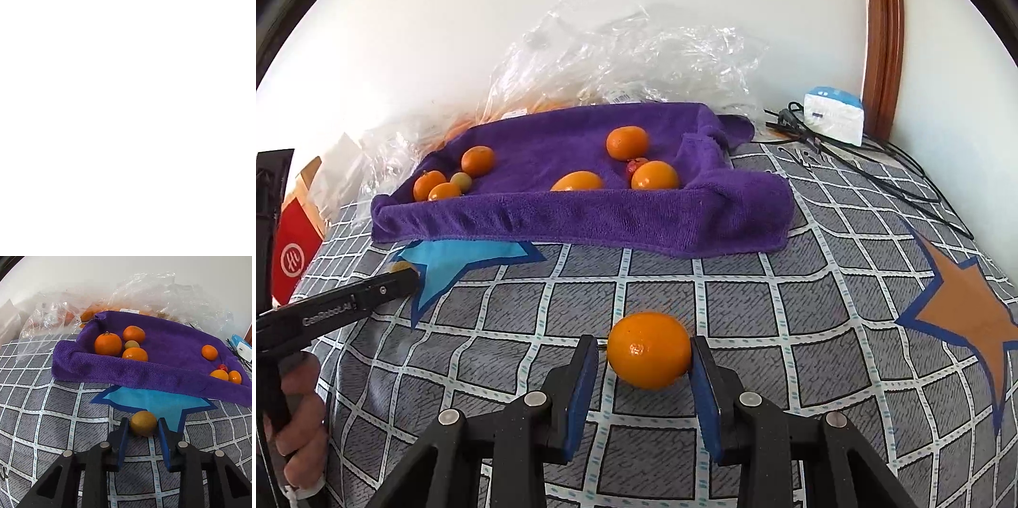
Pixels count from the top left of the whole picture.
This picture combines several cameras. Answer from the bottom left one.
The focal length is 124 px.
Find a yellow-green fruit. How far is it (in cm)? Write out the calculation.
Position in the image: (143, 423)
Edge pixels: (143, 410), (143, 436)
Size in the image = 436 - 410 = 26 px
Physical size: about 2.5 cm
Depth = focal length * physical size / size in the image = 124 * 2.5 / 26 = 11.9 cm
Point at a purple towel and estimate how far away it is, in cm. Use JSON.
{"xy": [165, 373], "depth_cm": 14.4}
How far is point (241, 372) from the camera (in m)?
0.21
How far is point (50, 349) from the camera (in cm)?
17.4
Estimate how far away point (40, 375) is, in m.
0.14
